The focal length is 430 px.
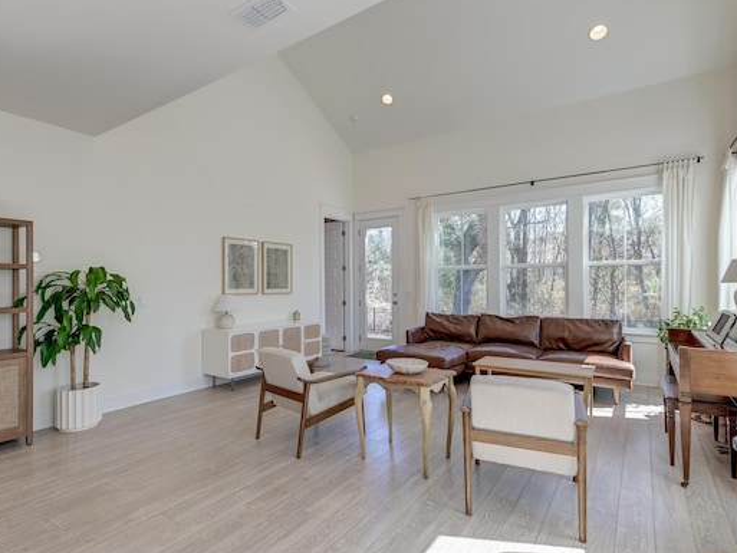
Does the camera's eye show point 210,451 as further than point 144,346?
No

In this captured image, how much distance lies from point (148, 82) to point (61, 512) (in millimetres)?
2833

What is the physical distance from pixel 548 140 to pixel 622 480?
4.46 meters

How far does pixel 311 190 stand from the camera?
6778mm

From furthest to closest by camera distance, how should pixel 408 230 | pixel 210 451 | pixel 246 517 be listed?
pixel 408 230 → pixel 210 451 → pixel 246 517

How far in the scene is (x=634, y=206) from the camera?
5546mm

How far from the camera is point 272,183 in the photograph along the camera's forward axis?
605cm

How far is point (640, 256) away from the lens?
218 inches

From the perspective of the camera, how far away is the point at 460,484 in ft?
9.05

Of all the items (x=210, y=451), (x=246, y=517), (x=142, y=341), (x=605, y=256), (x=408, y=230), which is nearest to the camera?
(x=246, y=517)

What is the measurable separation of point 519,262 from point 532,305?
2.07 ft

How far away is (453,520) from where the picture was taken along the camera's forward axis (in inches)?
92.6

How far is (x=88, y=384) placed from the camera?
12.3 feet

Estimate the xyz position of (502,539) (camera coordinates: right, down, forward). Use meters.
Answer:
(0.66, 1.31, 2.20)

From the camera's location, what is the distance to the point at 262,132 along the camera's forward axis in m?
5.90

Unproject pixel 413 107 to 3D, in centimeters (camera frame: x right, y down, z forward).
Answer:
(64, -250, 638)

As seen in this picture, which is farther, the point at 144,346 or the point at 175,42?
the point at 144,346

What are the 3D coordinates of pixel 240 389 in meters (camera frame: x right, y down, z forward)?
(-1.55, 1.37, 5.05)

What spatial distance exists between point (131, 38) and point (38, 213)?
211 centimetres

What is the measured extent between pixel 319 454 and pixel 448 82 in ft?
16.4

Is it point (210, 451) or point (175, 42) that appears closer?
point (175, 42)

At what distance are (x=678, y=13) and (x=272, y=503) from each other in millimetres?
5788

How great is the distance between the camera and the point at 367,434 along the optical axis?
3622 mm
